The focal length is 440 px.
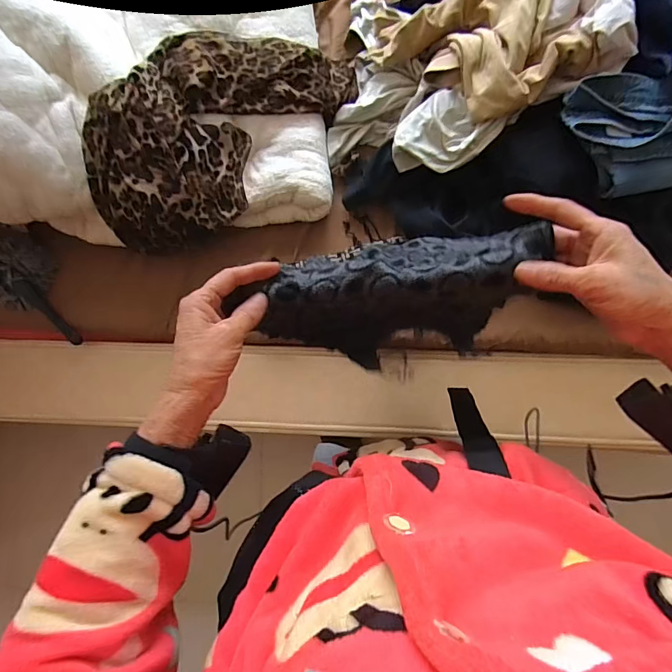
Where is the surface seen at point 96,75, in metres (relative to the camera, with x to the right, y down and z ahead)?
(-0.432, -0.470, 0.792)

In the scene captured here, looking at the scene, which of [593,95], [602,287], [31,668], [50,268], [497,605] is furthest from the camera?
[50,268]

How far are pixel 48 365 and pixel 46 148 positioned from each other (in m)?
0.488

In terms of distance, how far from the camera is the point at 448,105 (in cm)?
79.9

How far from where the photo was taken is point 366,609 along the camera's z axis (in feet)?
0.746

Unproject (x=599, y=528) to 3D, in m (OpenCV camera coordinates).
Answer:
(0.162, 0.118, 0.270)

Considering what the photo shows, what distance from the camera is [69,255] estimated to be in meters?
0.965

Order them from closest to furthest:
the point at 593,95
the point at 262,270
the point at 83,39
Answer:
the point at 262,270 < the point at 593,95 < the point at 83,39

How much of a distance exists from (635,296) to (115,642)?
16.18 inches

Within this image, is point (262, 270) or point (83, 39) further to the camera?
point (83, 39)

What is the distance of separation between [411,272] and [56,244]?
0.892 metres

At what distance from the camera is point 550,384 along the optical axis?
2.929ft

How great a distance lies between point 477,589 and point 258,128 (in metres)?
0.883

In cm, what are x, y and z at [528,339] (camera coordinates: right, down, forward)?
(38.2, 0.7, 87.1)

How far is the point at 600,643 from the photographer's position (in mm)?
177

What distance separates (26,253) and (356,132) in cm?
76.0

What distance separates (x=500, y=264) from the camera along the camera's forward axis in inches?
14.42

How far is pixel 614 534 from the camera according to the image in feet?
0.874

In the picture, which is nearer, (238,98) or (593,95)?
(593,95)

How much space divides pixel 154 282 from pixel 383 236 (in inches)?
21.38

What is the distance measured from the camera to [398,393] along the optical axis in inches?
37.49

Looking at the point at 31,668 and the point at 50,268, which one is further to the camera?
the point at 50,268

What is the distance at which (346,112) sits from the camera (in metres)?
0.907
